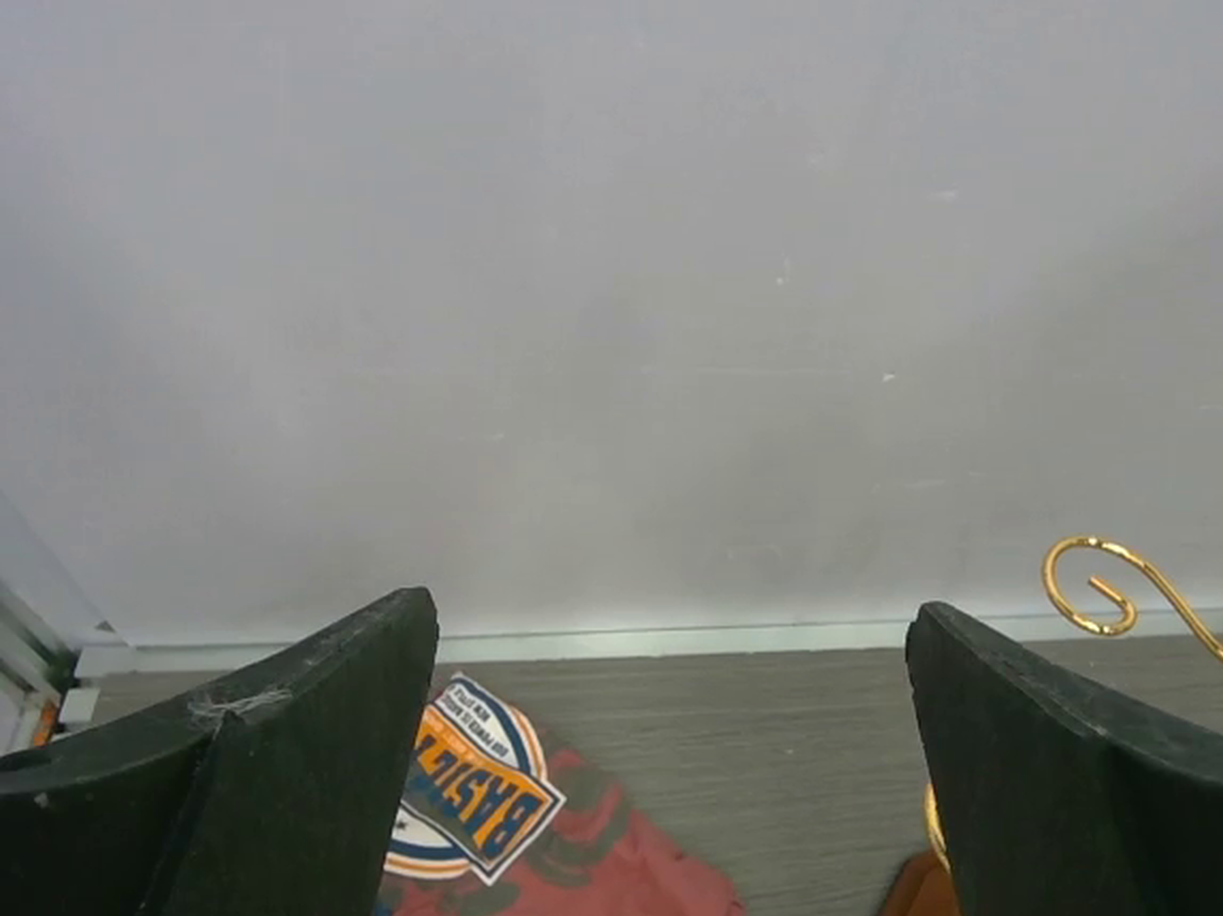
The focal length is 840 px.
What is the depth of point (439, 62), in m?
0.272
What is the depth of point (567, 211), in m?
0.322
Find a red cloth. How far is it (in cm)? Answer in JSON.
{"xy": [537, 904], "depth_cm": 45.0}
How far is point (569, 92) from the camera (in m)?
0.285
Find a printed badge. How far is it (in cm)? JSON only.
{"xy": [480, 799], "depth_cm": 47.6}
